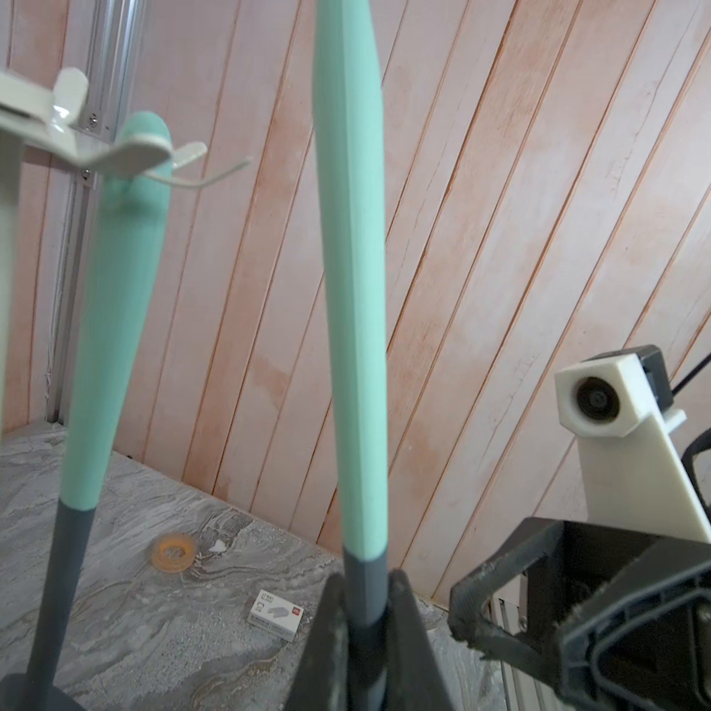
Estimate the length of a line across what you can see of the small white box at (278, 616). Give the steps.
Actual size ≈ 5.4 cm
Endpoints: (253, 605), (298, 625)
Size in the image = √((298 − 253)² + (625 − 605)²) = 49 px
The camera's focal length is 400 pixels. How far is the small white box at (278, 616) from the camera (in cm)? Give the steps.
Distance from the camera = focal length × actual size / size in the image = 400 × 5.4 / 49 = 44.1 cm
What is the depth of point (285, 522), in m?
0.634
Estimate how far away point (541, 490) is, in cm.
56.2
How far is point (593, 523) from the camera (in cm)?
18.5
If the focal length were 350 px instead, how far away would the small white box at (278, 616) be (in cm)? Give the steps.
Distance from the camera = focal length × actual size / size in the image = 350 × 5.4 / 49 = 38.6 cm
